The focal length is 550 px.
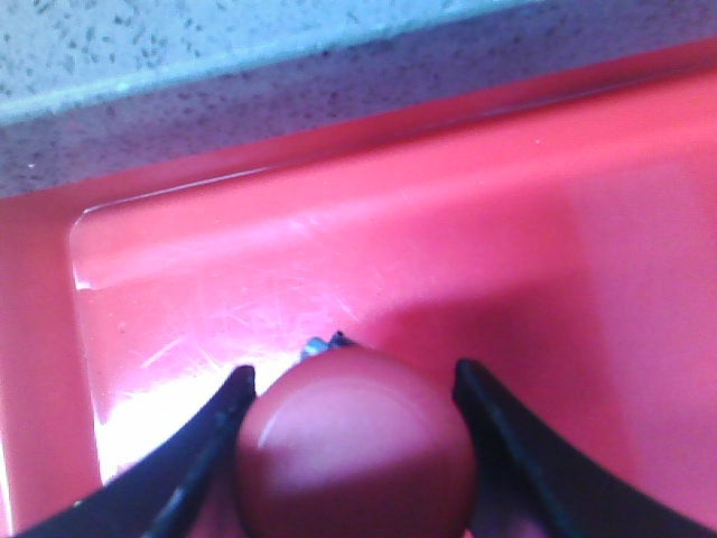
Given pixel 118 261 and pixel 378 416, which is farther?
pixel 118 261

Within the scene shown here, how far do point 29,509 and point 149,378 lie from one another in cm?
5.0

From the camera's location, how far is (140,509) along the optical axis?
0.06 metres

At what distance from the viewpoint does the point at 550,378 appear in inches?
7.17

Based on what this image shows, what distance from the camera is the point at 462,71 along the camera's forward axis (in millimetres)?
126

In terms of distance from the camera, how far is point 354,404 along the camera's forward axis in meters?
0.08

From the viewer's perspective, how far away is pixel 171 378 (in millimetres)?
191

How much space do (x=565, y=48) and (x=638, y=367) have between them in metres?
0.11

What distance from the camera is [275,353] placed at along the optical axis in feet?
0.62

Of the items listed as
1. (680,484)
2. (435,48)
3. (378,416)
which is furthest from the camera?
(680,484)

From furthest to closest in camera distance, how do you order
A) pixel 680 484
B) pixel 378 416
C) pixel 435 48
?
pixel 680 484 > pixel 435 48 > pixel 378 416

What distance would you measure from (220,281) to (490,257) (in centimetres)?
9.4

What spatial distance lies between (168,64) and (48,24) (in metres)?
0.03

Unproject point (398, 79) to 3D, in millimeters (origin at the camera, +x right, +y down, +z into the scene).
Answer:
(10, -39, 123)

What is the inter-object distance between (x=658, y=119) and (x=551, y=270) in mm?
63

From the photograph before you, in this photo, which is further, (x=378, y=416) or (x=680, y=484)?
(x=680, y=484)

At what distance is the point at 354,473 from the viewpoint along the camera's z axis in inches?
2.98

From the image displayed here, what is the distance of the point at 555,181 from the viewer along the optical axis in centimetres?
19.0

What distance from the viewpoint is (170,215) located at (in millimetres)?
197

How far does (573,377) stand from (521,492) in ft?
0.40

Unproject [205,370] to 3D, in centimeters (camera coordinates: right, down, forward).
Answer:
(-5.1, 3.9, 19.1)

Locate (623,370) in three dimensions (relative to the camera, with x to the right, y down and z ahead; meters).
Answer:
(0.087, 0.037, 0.181)

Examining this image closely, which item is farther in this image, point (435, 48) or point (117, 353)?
point (117, 353)
